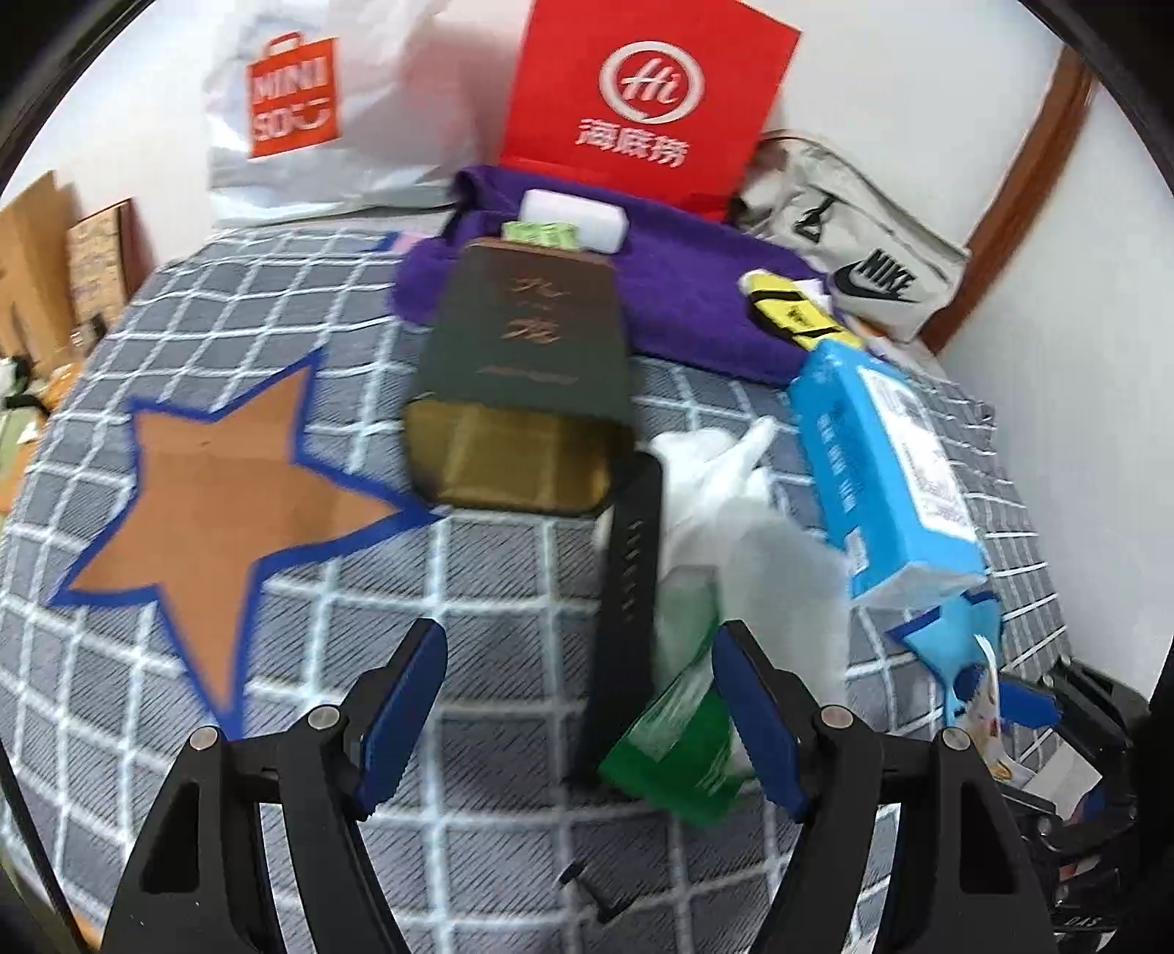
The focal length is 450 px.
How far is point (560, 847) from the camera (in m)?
0.120
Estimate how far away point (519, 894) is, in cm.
10.7
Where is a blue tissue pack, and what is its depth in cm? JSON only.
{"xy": [880, 456], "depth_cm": 18.8}
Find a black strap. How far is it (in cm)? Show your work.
Position in the image: (628, 587)
Opposite edges: (594, 617), (654, 627)
Apparent span = √((654 − 594)² + (627 − 617)²) = 61 px
Real span ≈ 2.1 cm
Depth = focal length × real span / apparent span = 450 × 2.1 / 61 = 15.5 cm
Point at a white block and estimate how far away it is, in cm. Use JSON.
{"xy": [579, 213], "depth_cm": 29.2}
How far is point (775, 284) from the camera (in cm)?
31.7
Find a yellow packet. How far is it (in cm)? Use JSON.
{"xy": [793, 315], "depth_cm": 30.7}
